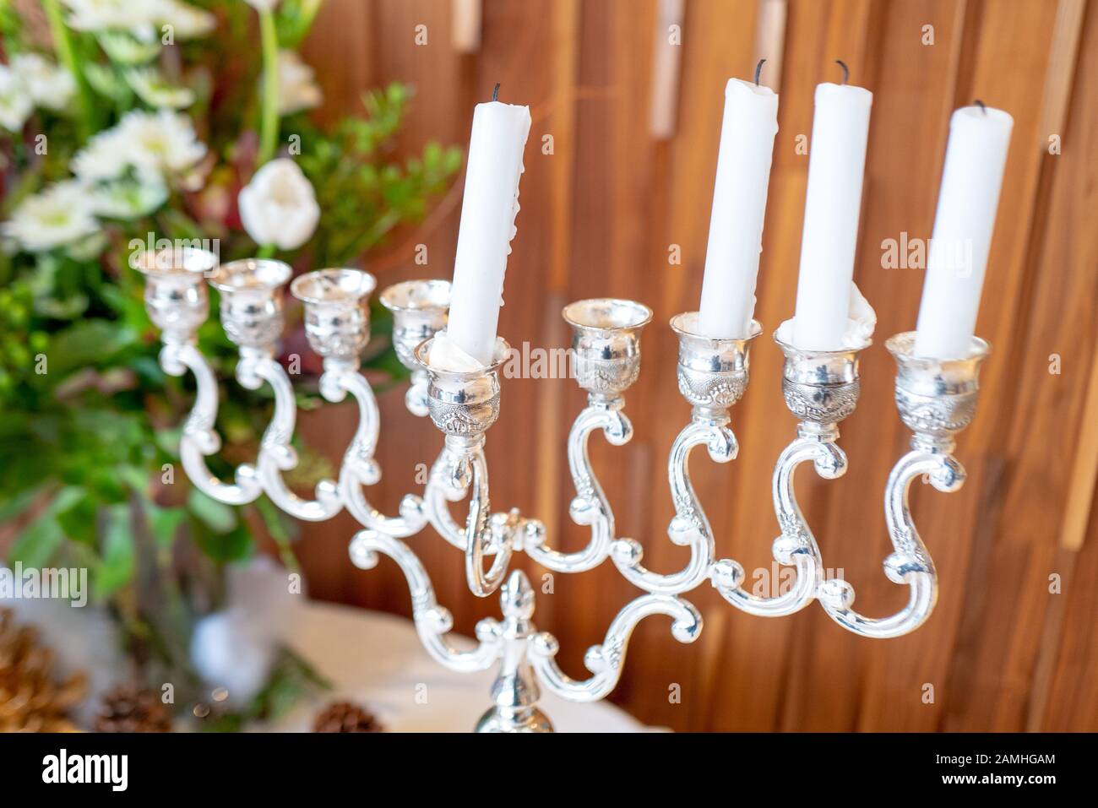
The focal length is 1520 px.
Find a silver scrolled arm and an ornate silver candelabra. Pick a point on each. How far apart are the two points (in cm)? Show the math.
Silver scrolled arm: pixel (932, 459), depth ≈ 46.6 cm
Ornate silver candelabra: pixel (469, 474), depth ≈ 48.8 cm
Difference across the image ≈ 14.3 cm
Depth difference = 48.8 - 46.6 = 2.2 cm
Total distance = sqrt(difference across the image^2 + depth difference^2) = sqrt(14.3^2 + 2.2^2) = 14.5 cm
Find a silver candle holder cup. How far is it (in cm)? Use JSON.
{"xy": [416, 328], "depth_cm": 52.8}
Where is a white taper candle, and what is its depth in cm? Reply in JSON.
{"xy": [830, 214], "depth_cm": 44.2}
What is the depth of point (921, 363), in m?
0.450
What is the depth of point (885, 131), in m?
0.647
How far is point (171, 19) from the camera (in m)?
0.580
